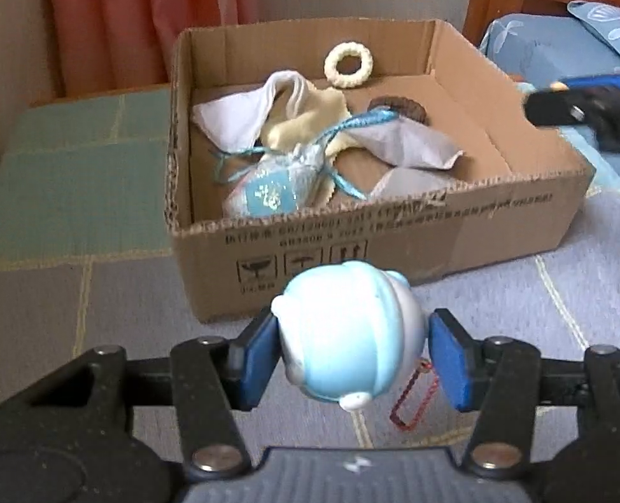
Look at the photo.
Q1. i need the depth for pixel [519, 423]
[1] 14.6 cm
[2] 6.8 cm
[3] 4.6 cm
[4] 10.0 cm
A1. 2

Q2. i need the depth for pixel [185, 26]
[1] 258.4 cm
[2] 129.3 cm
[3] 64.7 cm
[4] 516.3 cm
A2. 3

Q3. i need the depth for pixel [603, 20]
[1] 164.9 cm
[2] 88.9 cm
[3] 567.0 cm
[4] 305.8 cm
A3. 2

